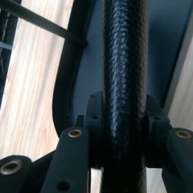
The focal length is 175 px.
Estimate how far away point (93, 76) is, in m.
0.248
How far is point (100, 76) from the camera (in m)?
0.241
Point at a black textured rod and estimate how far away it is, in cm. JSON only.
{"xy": [125, 60], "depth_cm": 8.1}
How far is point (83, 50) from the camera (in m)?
0.260
